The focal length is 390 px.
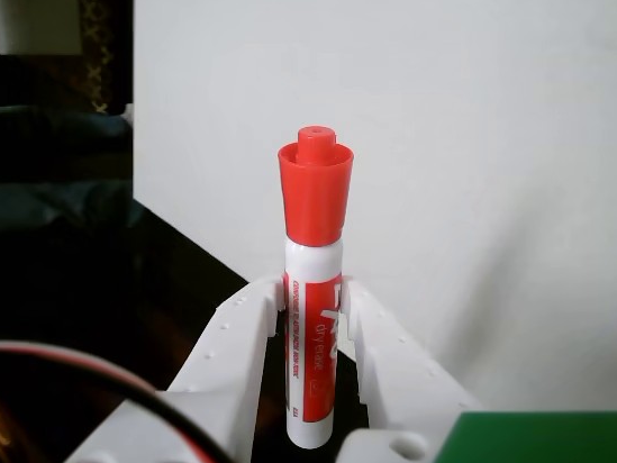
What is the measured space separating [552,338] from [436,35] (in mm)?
178

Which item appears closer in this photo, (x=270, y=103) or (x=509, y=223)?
(x=509, y=223)

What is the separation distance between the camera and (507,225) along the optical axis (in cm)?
21.3

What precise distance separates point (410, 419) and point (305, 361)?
0.246 ft

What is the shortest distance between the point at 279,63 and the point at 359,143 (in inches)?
3.14

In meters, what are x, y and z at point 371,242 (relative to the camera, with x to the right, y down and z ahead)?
(0.044, 0.007, 0.269)

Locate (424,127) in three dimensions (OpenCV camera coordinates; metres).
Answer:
(0.066, -0.060, 0.223)

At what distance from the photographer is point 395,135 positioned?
0.770 feet

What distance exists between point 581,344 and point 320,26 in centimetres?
23.6

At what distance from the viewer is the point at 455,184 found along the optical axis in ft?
0.731

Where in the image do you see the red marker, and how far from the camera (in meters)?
(312, 287), 0.132 meters

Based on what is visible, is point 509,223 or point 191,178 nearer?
point 509,223

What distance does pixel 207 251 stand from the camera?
389 mm

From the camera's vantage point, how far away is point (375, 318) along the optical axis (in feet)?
0.374

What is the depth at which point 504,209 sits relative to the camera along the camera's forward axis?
211 mm

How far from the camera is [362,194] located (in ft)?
0.858

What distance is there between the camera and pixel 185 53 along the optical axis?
31.6 cm

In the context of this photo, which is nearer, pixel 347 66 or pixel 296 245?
pixel 296 245
